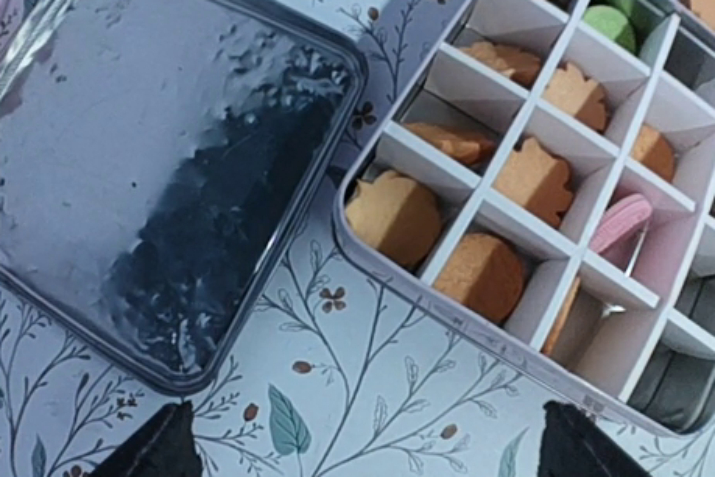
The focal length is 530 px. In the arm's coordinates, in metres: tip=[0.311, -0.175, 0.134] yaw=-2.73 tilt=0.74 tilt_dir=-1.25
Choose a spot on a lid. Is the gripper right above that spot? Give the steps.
Lid: at (134, 166)
Going straight down, the gripper lands at: (344, 371)
Offset right in the picture ~ -0.100 m
Offset up in the picture ~ 0.089 m
Picture right, in the arm's axes = (cos(yaw), sin(yaw)) = (cos(-2.73), sin(-2.73)) = (-0.916, -0.400)
Picture up, in the arm's axes = (-sin(yaw), cos(yaw)) = (0.400, -0.916)
Move = offset right * picture right + offset up * picture up = -0.100 * (-0.916, -0.400) + 0.089 * (0.400, -0.916) = (0.127, -0.042) m
New position = tip + move = (0.311, -0.175) + (0.127, -0.042) = (0.438, -0.217) m
Length of the move = sqrt(0.127**2 + (-0.042)**2) = 0.134 m
Lined up (within 0.02 m)? 0.134 >= 0.02, so no
